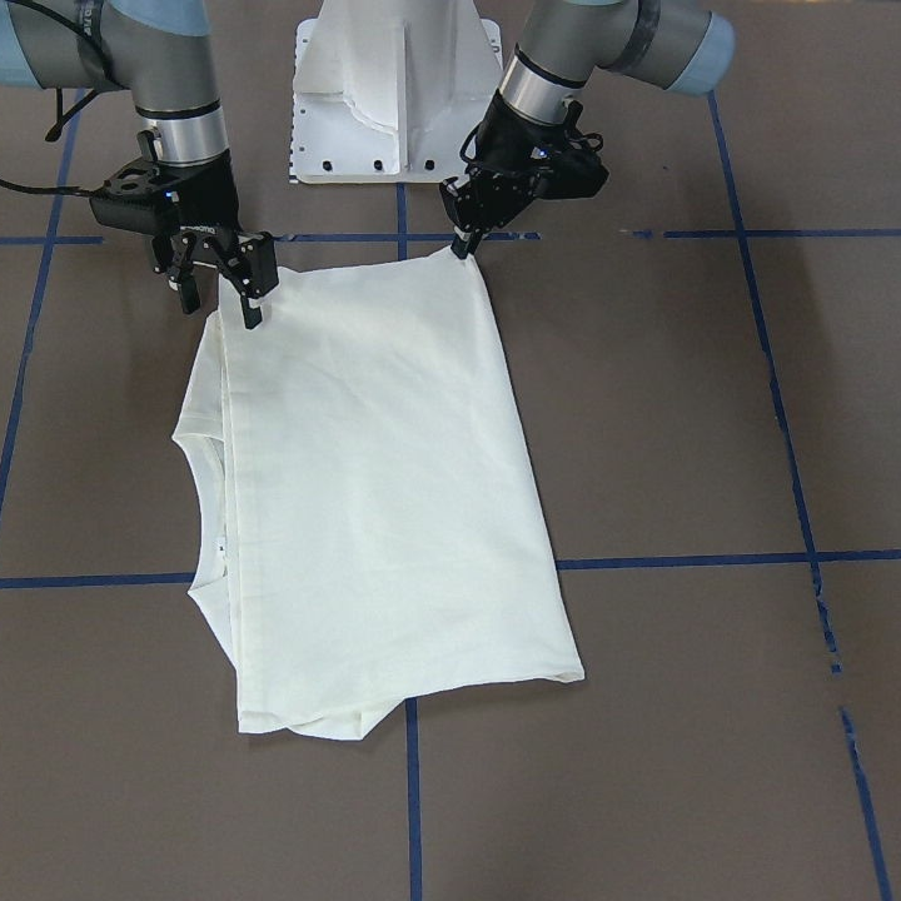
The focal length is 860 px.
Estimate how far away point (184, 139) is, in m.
0.766
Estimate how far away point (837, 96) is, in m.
1.129
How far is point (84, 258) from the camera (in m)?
0.965
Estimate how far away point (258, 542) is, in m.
0.834
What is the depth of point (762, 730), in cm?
78.3
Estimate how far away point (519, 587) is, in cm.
80.6
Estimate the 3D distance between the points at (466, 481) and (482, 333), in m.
0.171
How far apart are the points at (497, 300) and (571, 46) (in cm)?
27.7
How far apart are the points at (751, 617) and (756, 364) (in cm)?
28.9
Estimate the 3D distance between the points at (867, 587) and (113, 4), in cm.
85.4
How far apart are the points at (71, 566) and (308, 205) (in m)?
0.481
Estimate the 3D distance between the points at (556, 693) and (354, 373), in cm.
38.5
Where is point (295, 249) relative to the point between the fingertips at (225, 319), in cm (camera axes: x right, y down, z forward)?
6.2, -9.0, 6.3
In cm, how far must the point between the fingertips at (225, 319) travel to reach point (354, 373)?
15.0
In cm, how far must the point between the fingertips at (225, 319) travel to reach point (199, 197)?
15.6
